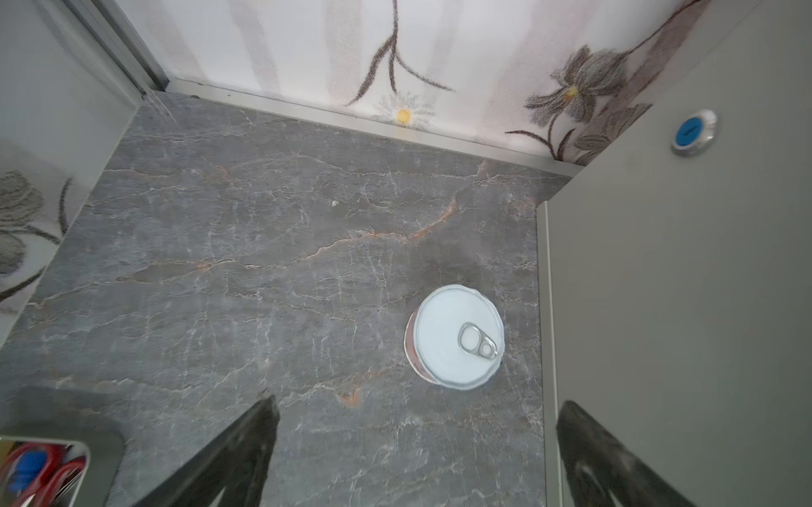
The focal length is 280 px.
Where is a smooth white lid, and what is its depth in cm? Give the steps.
Pixel: (455, 305)
Edge pixels: (426, 367), (493, 304)
Apparent size = √((493 − 426)² + (367 − 304)²) = 92 px
Real size ≈ 7.3 cm
Distance from the camera = focal length × real size / apparent size = 280 × 7.3 / 92 = 22.2 cm
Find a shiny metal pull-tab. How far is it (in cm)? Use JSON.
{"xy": [486, 351], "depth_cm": 22.4}
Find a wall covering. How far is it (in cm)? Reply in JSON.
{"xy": [531, 76], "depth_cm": 31.5}
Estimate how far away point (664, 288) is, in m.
0.178
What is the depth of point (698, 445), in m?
0.146
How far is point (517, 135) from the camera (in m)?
0.383
